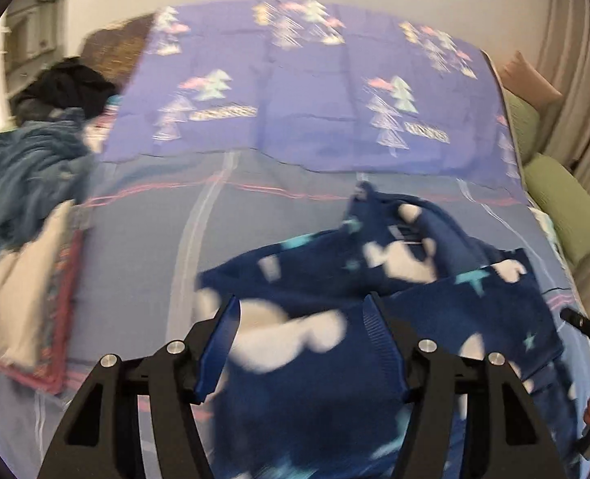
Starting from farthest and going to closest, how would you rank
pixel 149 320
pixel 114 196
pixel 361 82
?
pixel 361 82, pixel 114 196, pixel 149 320

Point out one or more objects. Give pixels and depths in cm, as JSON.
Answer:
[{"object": "navy fleece garment", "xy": [388, 291], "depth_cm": 20.8}, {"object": "purple tree-print cover", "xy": [307, 92], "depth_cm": 59.7}, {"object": "bed", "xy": [144, 254], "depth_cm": 27.9}]

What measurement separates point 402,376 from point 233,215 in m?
0.29

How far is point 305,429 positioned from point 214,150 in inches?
20.54

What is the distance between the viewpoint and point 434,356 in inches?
2.55

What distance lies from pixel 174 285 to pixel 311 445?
198mm

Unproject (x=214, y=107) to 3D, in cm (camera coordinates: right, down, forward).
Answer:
(-21.4, -34.5, 57.0)

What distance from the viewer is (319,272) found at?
0.22 m

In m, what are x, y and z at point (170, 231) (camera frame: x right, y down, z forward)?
(-0.162, -0.010, 0.298)

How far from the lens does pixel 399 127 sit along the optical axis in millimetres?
602

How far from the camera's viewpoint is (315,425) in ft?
0.41

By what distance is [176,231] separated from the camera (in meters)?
0.30

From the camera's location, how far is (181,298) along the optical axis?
0.23m

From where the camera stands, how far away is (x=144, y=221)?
0.33 m

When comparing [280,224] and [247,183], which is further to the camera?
[247,183]

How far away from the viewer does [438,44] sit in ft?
2.23

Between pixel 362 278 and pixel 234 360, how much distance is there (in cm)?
12.9

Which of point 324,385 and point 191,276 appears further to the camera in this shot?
point 191,276
